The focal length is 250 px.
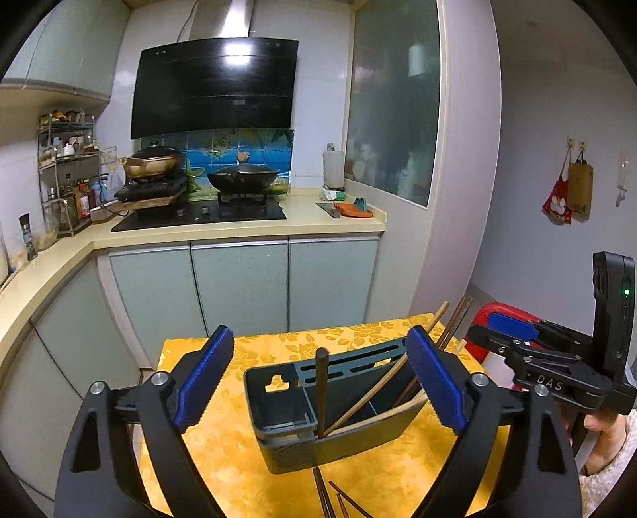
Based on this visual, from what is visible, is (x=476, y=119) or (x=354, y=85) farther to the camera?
(x=354, y=85)

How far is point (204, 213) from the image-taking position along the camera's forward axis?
91.1cm

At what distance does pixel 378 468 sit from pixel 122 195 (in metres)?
1.155

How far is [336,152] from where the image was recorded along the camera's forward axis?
1225mm

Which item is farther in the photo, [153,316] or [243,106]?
[243,106]

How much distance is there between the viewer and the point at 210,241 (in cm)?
80.9

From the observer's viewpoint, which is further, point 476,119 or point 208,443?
point 476,119

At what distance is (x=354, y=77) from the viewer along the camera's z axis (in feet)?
3.524

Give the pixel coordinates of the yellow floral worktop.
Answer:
[223, 458]

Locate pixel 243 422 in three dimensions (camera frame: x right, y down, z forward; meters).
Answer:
(-0.115, 0.245, 0.312)

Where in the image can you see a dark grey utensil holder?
[303,414]

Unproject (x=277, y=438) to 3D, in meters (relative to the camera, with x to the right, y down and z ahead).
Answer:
(-0.039, 0.166, 0.191)

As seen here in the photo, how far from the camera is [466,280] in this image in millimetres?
891

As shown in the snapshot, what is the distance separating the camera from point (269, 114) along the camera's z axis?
1028 millimetres

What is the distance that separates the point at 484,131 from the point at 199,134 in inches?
51.59

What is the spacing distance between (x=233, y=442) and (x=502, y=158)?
241.6cm

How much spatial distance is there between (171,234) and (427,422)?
2.930ft

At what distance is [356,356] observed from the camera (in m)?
0.260

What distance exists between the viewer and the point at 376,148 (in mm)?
1003
